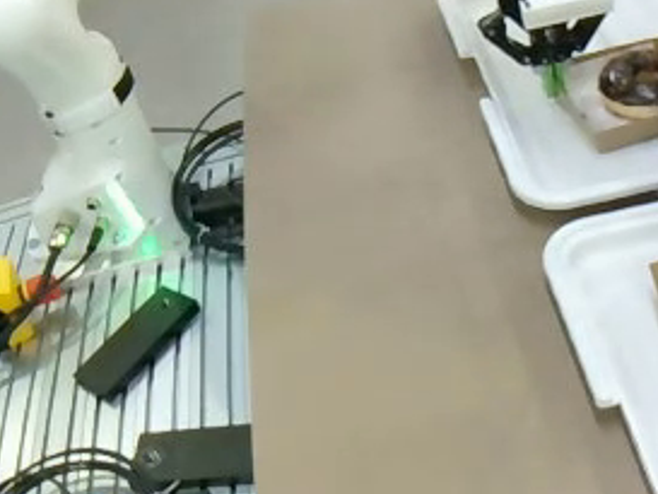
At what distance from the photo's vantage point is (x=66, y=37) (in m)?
0.896

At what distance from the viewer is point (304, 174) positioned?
2.794 ft

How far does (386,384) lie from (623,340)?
0.175 m

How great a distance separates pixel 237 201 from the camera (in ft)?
3.428

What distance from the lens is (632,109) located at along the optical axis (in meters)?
0.763

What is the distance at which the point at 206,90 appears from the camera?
2.723 metres

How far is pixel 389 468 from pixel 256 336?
0.588 feet

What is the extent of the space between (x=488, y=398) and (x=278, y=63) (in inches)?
22.96

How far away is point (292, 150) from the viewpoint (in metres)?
0.890

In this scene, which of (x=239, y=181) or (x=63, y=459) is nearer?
(x=63, y=459)

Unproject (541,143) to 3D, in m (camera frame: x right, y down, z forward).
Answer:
(0.193, -0.098, 0.785)

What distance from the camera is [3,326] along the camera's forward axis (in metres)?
0.968

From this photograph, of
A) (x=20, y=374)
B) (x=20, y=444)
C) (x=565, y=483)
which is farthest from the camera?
(x=20, y=374)

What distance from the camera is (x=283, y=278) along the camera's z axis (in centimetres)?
74.8

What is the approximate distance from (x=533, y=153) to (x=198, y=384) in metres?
0.407

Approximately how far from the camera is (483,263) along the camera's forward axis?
2.295 feet

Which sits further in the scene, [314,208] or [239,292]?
[239,292]

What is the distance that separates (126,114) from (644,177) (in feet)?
1.975

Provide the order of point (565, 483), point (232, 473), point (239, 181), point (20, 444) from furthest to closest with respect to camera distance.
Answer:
point (239, 181)
point (20, 444)
point (232, 473)
point (565, 483)

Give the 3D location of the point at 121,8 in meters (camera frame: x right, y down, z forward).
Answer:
(-0.870, -0.987, 3.467)

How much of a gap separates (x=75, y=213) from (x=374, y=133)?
15.58 inches

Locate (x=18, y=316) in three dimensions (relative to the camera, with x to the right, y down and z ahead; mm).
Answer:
(-363, 74, 970)
